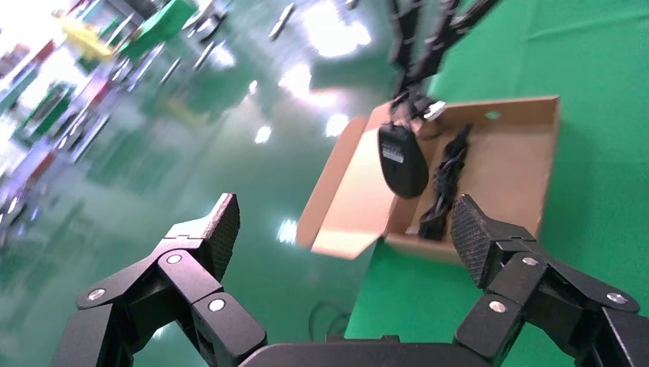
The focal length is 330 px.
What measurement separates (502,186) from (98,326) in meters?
0.482

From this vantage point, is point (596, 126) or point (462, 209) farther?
point (596, 126)

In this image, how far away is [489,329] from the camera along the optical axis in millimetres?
77

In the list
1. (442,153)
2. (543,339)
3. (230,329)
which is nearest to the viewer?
(230,329)

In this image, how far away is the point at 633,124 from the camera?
16.19 inches

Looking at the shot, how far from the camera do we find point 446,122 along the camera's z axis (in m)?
0.552

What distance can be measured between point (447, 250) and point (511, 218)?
0.095 meters

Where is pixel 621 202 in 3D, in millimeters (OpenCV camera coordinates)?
(341, 17, 380)

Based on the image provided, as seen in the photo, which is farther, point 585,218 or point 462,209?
point 585,218

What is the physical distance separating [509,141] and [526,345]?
0.902 ft

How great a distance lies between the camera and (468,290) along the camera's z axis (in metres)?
0.420

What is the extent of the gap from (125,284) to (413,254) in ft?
1.415

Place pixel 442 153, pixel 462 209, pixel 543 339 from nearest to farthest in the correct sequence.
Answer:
pixel 462 209
pixel 543 339
pixel 442 153

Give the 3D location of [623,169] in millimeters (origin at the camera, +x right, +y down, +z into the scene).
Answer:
(356, -22, 394)

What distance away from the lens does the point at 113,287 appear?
0.313ft

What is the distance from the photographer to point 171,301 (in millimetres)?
105

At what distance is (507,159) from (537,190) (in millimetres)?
64

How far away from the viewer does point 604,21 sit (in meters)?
0.498

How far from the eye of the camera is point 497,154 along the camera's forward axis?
1.588 ft

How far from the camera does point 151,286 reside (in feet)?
0.335

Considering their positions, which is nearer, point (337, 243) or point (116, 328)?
point (116, 328)

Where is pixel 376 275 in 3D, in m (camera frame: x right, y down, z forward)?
(0.076, 0.132, 0.497)

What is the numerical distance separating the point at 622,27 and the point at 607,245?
33.5 cm
